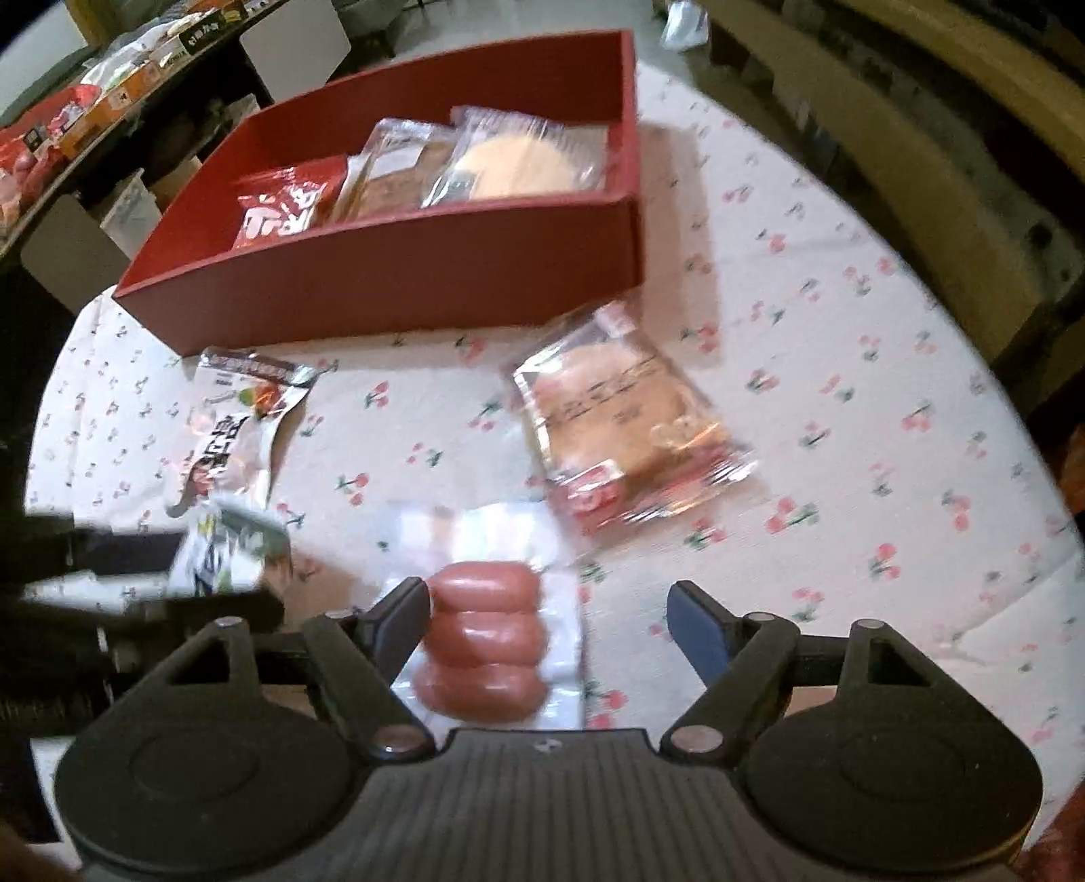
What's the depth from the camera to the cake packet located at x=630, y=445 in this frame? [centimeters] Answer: 16.0 centimeters
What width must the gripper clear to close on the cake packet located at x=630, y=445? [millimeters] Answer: 77 millimeters
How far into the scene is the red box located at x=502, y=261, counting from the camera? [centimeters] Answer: 17.5 centimeters
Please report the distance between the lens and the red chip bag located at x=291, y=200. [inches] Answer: 9.1 inches
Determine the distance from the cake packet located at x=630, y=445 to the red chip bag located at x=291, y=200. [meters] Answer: 0.237 meters
